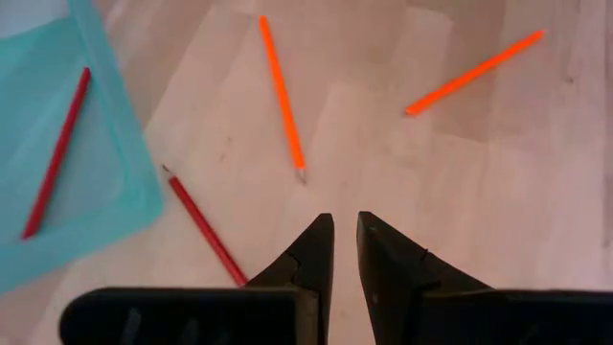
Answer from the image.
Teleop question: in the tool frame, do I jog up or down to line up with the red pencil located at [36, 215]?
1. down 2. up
1.
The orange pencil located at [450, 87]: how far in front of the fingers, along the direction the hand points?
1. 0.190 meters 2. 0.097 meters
1.
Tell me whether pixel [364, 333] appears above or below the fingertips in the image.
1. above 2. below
2.
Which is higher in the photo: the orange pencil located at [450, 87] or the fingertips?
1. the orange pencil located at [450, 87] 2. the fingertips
1.
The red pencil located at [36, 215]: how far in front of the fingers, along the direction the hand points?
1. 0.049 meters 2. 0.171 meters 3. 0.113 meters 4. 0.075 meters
3.
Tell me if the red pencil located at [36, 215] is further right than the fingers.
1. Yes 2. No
2.
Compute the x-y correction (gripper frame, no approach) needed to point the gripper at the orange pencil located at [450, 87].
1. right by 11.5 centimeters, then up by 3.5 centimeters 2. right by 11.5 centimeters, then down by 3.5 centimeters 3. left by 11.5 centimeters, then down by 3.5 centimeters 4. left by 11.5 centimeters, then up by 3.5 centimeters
1.
